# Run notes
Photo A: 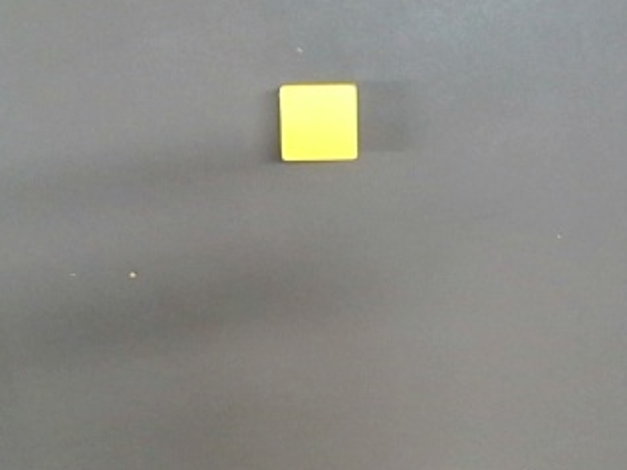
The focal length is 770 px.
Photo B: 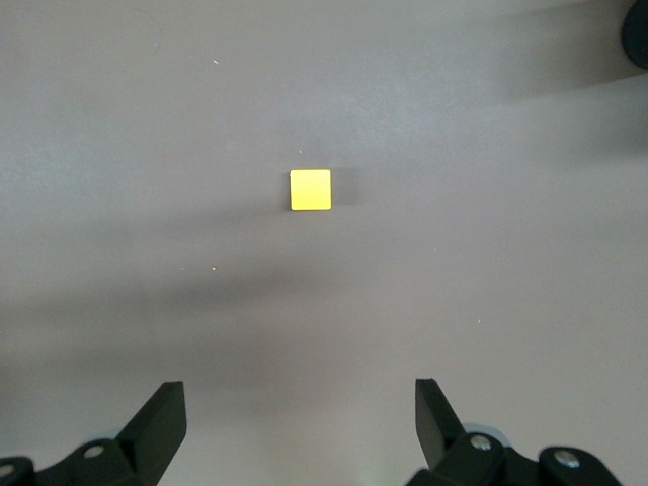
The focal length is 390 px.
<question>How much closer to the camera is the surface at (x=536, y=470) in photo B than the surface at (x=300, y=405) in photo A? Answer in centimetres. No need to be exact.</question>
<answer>50 centimeters.</answer>
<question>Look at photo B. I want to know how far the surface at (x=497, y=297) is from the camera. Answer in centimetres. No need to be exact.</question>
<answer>57 centimeters.</answer>
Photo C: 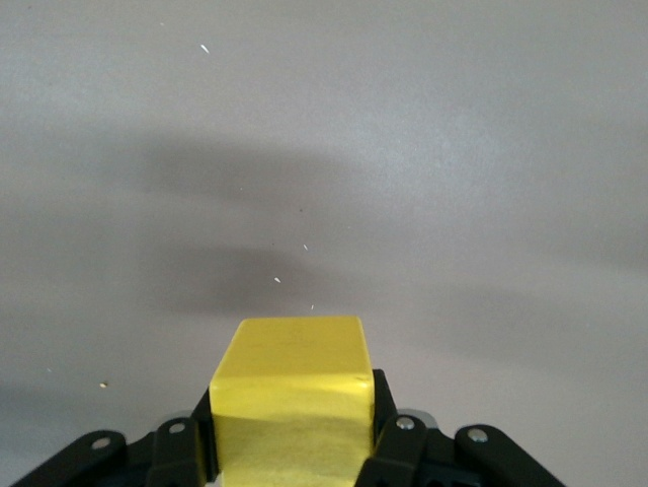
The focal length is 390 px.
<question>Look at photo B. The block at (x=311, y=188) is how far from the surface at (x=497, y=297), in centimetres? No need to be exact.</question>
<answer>31 centimeters.</answer>
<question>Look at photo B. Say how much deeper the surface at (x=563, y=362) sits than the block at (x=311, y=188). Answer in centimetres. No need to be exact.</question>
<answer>10 centimeters.</answer>
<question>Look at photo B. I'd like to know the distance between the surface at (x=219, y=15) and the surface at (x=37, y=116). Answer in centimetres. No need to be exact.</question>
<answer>28 centimeters.</answer>
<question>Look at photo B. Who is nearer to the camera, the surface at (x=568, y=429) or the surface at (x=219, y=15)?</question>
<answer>The surface at (x=219, y=15).</answer>
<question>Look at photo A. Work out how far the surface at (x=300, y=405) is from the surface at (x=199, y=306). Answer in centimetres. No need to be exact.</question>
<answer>11 centimeters.</answer>
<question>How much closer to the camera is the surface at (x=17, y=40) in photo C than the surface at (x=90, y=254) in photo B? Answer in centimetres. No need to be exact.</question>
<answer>29 centimeters.</answer>
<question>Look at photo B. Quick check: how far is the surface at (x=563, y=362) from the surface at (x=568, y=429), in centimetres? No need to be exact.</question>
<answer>12 centimeters.</answer>
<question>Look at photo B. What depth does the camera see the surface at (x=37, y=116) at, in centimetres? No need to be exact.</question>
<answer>52 centimeters.</answer>
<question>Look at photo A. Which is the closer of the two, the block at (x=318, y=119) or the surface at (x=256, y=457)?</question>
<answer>The block at (x=318, y=119).</answer>
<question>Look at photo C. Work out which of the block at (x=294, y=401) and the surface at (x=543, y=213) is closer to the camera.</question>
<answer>The block at (x=294, y=401).</answer>
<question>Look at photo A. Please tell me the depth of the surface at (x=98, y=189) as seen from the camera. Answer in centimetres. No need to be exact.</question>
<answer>57 centimeters.</answer>
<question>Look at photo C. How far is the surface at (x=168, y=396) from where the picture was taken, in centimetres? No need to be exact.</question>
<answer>33 centimeters.</answer>
